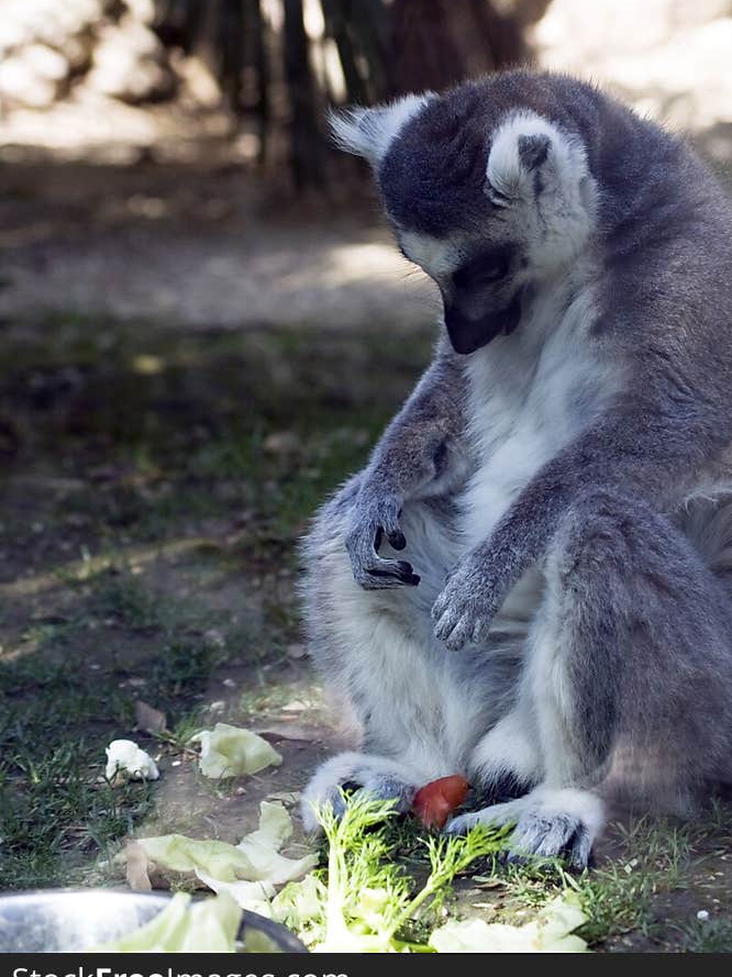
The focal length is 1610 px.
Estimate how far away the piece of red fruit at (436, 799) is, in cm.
315.0
